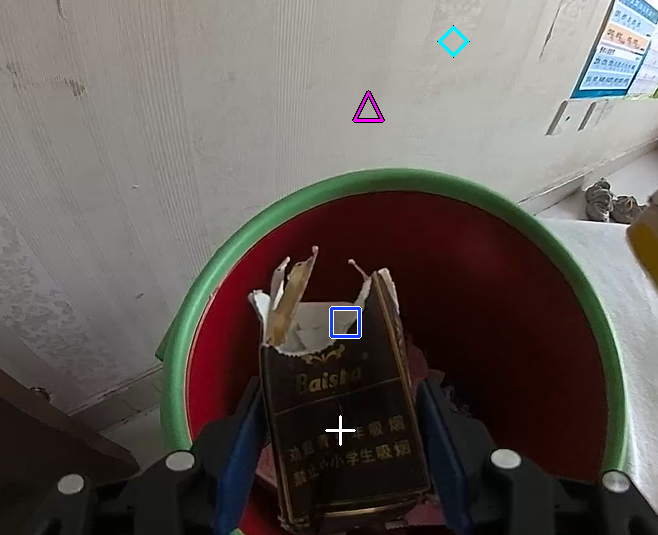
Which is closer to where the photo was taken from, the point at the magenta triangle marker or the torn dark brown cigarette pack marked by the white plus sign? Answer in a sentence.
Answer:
Weighing the point at the magenta triangle marker against the torn dark brown cigarette pack marked by the white plus sign for camera distance, the nearer is the torn dark brown cigarette pack marked by the white plus sign.
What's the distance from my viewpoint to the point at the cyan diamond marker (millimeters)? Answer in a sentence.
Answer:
From the viewpoint of this photo, the point at the cyan diamond marker is 367 mm away.
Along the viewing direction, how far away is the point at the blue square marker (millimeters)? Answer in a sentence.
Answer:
The camera sees the point at the blue square marker at a depth of 120 mm.
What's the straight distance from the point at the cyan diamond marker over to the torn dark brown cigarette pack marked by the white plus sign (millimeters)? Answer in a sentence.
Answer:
The vector from the point at the cyan diamond marker to the torn dark brown cigarette pack marked by the white plus sign has a length of 424 mm.
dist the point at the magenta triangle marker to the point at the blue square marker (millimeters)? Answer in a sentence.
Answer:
The Euclidean distance from the point at the magenta triangle marker to the point at the blue square marker measures 328 mm.
